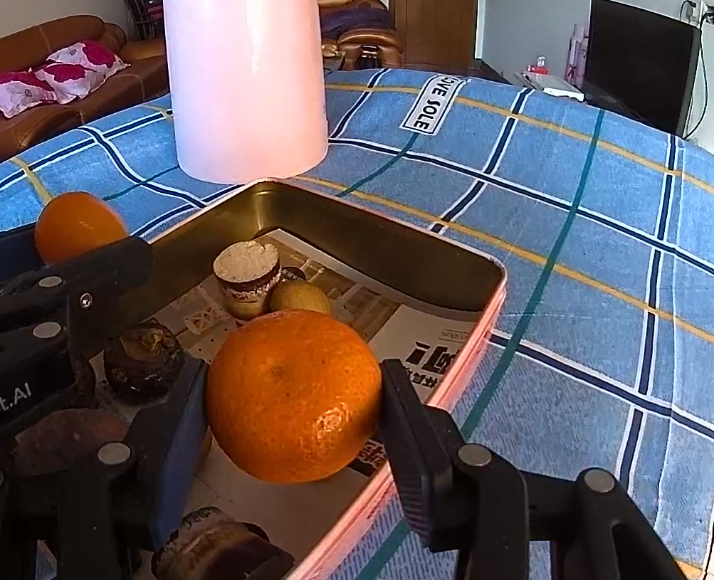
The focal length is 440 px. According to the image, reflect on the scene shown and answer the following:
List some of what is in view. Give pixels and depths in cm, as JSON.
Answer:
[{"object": "dimpled orange", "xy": [292, 386], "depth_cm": 9.8}]

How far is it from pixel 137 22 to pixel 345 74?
12.618ft

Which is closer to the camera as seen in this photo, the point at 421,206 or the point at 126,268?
the point at 126,268

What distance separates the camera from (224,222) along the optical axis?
0.230 metres

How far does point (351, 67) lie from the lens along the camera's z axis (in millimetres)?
2806

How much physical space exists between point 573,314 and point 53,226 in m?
0.256

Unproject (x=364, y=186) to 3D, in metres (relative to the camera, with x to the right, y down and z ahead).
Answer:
(0.006, -0.079, 0.330)

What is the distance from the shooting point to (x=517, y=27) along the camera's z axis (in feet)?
9.370

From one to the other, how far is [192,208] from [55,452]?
222 millimetres

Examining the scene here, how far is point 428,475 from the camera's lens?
75 millimetres

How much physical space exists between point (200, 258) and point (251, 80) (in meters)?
0.150

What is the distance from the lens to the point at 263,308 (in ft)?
0.698

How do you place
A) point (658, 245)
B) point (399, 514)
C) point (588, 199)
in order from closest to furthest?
point (399, 514) → point (658, 245) → point (588, 199)

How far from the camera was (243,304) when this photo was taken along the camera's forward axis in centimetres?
21.0

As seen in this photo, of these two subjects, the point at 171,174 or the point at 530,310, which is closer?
the point at 530,310

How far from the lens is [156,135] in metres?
0.372

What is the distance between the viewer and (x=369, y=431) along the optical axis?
10.5 cm

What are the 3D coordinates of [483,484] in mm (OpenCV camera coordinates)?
(23, 35, 71)
